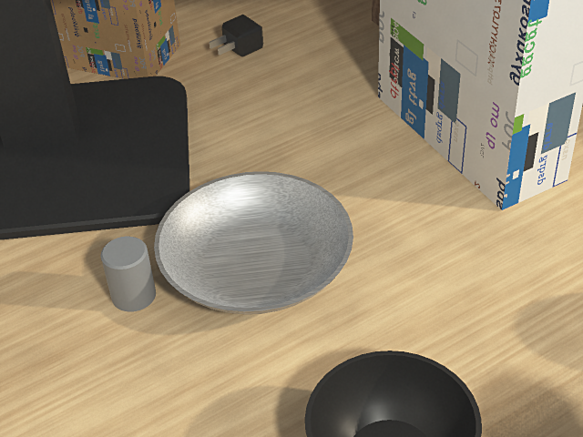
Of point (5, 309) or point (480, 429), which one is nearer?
point (480, 429)

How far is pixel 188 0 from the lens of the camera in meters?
0.904

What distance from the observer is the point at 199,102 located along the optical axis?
789 mm

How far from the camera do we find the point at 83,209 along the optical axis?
0.687 meters

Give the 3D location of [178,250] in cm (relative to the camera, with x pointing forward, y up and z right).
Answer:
(64.9, -2.1, -7.5)

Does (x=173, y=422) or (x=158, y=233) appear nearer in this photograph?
(x=173, y=422)

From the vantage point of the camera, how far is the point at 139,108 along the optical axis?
77.0cm

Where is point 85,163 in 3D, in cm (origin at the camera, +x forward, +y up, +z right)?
(72.4, 4.1, -15.2)

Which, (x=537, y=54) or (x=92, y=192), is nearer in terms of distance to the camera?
(x=537, y=54)

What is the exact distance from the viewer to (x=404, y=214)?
0.684 metres

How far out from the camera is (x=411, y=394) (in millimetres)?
554

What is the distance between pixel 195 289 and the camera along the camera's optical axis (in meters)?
0.626

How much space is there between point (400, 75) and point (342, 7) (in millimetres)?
171

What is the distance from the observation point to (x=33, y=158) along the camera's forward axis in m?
0.731

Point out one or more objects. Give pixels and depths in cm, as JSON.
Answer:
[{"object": "charger", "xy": [240, 36], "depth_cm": 81.7}]

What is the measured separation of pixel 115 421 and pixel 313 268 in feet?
0.531

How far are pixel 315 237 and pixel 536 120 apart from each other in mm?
163

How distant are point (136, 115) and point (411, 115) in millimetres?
212
